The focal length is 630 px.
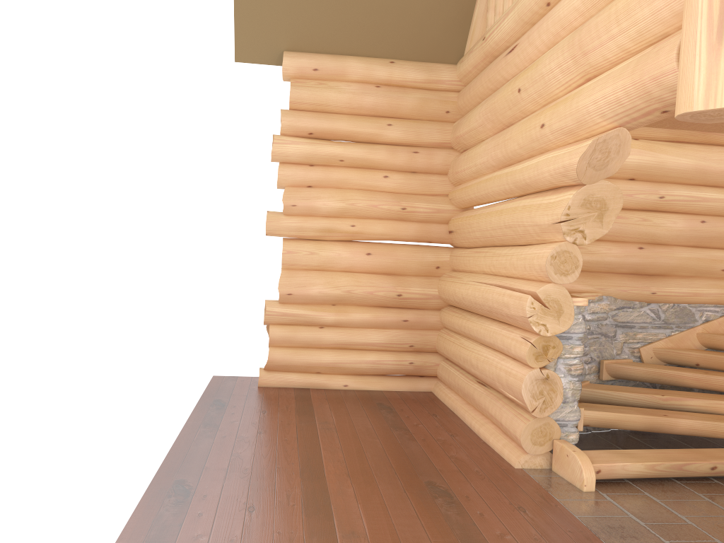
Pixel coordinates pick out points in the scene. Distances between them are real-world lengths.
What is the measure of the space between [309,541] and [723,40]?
360cm

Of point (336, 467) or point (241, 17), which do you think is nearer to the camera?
point (336, 467)

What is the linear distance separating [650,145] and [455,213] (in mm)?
2539

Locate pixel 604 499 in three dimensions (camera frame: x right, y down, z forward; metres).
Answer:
(1.86, 1.75, 4.82)

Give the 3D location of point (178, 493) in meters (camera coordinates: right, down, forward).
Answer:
(-1.32, 1.60, 4.51)

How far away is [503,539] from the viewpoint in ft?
13.2

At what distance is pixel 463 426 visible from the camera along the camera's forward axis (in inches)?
266

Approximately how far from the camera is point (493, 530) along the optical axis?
4153 millimetres

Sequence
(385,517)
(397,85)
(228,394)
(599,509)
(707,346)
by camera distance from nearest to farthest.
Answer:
(385,517), (599,509), (707,346), (228,394), (397,85)

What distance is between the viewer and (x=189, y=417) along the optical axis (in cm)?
656

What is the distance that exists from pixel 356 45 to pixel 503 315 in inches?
166

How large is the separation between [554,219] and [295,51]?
14.8 feet

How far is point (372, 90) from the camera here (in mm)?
8174

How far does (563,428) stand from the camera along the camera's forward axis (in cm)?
554

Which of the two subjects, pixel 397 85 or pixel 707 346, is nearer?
pixel 707 346

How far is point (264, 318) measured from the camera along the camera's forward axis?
8.21m

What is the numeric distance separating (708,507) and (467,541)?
83.4 inches

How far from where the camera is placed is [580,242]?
205 inches

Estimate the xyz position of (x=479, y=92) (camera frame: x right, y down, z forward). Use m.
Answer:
(1.39, -2.13, 7.44)

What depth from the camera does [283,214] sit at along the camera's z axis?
821cm

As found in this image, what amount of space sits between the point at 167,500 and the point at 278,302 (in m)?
4.02

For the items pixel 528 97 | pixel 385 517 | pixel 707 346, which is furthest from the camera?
pixel 707 346

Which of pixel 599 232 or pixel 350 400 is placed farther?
pixel 350 400
